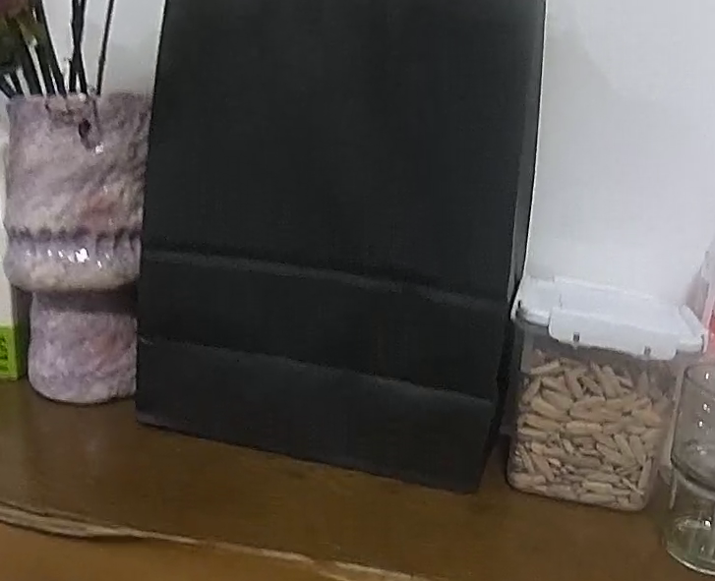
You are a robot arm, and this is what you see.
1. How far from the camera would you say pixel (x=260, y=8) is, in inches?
Approximately 18.1 inches
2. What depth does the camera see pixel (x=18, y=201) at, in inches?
Approximately 20.4 inches
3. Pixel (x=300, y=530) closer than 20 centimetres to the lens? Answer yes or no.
No
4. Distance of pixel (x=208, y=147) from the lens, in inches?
Approximately 19.0 inches
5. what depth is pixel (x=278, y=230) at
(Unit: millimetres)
Approximately 477 millimetres
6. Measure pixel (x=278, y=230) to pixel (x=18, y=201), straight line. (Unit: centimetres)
Approximately 21.3 centimetres
